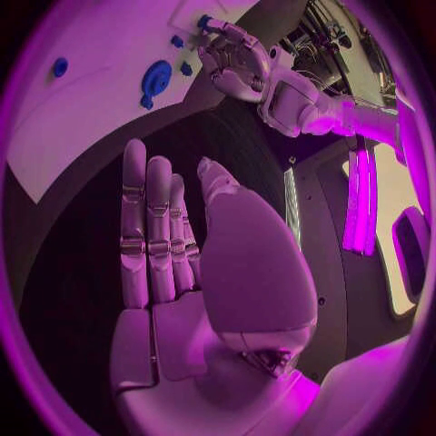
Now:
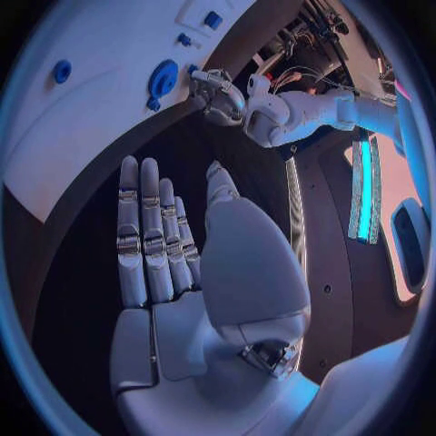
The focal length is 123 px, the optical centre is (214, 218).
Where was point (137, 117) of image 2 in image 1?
[130, 114]
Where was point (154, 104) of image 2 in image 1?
[147, 103]
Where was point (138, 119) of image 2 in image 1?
[132, 116]
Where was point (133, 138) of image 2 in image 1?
[127, 134]
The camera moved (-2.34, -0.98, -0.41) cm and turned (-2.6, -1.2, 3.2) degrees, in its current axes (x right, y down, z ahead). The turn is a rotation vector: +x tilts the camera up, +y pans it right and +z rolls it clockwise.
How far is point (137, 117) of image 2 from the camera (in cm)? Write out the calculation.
Same point in image 1: (130, 114)
Lens distortion: too large to triangulate
Depth ≈ 17.5 cm
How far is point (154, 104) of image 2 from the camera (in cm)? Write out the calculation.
Same point in image 1: (147, 103)
Lens distortion: too large to triangulate
Depth ≈ 17.3 cm
